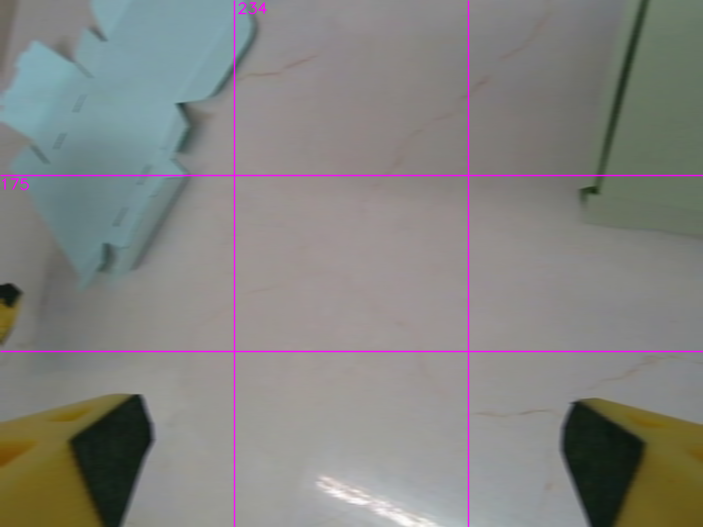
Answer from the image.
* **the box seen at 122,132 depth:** 39.6 cm
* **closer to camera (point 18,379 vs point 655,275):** Point 655,275
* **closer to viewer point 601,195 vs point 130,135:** Point 601,195
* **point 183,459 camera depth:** 31.3 cm
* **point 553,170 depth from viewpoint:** 22.0 cm
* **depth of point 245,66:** 33.2 cm
